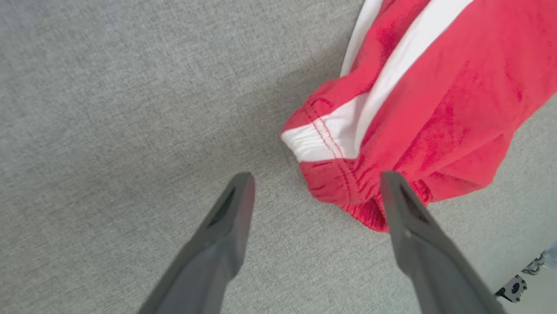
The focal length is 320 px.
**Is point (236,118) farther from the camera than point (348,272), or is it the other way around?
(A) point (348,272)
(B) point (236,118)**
A

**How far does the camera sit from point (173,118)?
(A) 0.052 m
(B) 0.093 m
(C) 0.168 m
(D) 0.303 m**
C

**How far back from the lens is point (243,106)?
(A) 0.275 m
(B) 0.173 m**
B

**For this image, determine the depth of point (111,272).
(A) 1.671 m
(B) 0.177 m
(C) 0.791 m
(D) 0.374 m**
B

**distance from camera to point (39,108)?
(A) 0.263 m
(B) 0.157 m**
B

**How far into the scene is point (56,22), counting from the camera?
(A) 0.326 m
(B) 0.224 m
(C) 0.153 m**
C

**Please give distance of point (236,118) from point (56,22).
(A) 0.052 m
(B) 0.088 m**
B

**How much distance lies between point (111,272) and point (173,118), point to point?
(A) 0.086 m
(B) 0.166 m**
A

